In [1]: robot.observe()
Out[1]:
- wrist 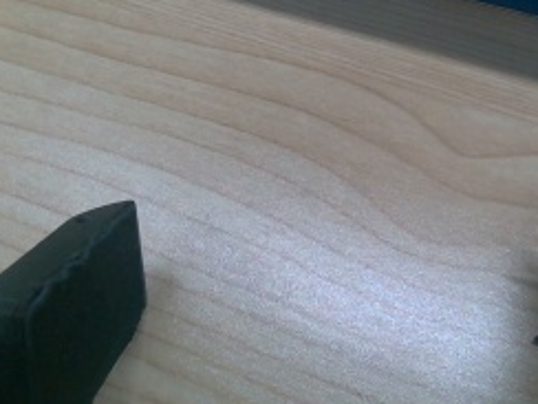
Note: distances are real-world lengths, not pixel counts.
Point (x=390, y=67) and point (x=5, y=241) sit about 10.2 cm from each other.
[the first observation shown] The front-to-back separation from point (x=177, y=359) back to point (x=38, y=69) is 3.8 cm.
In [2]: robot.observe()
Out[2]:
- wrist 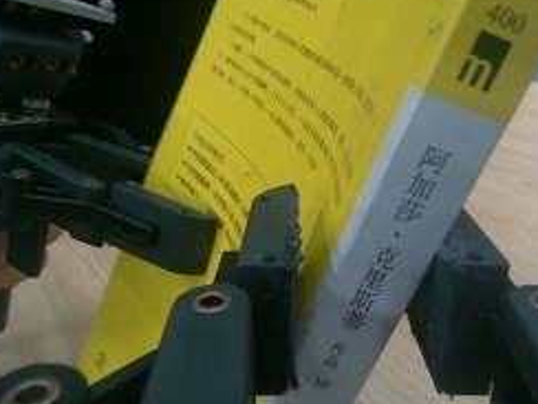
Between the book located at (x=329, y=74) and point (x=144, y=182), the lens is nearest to the book located at (x=329, y=74).
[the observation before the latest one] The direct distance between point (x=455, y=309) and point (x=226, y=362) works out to 4.7 cm.
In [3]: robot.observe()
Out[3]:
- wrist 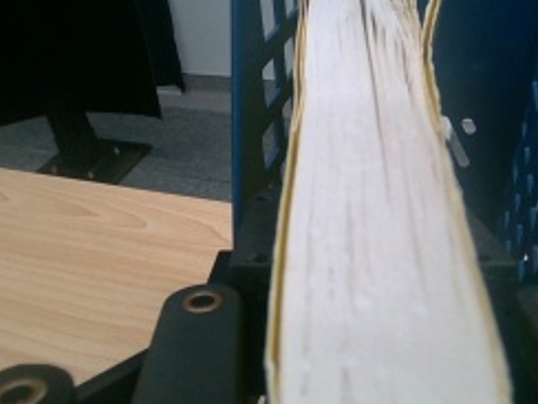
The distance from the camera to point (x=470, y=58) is 19.6 cm.
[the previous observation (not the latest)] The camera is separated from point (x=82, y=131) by 23.9 cm.
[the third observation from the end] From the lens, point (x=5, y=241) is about 11.1 cm away.
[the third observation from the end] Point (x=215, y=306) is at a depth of 10.0 cm.
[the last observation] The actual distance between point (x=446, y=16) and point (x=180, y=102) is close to 183.0 cm.
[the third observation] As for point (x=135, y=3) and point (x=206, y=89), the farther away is point (x=206, y=89).
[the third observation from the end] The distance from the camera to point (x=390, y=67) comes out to 12.5 cm.
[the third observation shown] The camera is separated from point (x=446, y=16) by 18.9 cm.
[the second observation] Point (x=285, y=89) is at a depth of 13.4 cm.
